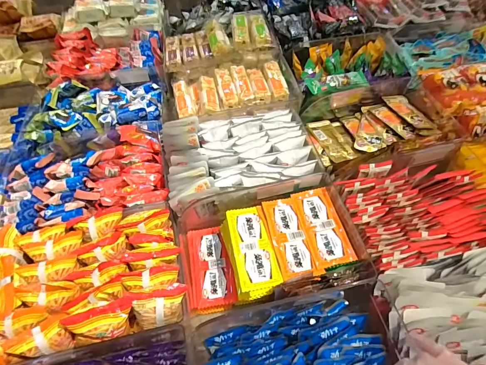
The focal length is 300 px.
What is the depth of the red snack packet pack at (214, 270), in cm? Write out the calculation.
Edges: (205, 228), (215, 312)
Physical size: about 15.7 cm
Size in pixels = sqrt((215 - 205)^2 + (312 - 228)^2) = 85 px
Depth = focal length * physical size / size in pixels = 300 * 15.7 / 85 = 55.4 cm
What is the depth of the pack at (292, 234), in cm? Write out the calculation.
Edges: (277, 199), (300, 276)
Physical size: about 13.6 cm
Size in pixels = sqrt((300 - 277)^2 + (276 - 199)^2) = 80 px
Depth = focal length * physical size / size in pixels = 300 * 13.6 / 80 = 51.0 cm
